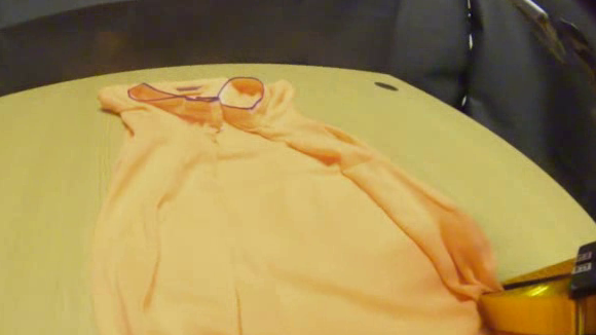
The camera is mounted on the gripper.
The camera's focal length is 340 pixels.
Point column 296, row 112 is at a depth of forty-three centimetres.
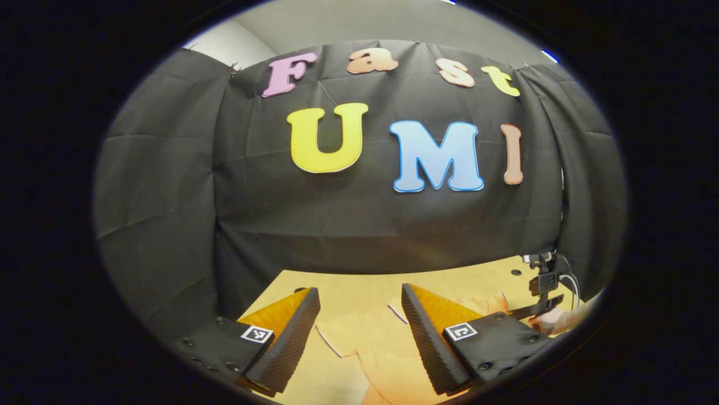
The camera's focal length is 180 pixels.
Point column 475, row 190 is at a depth of sixty-six centimetres.
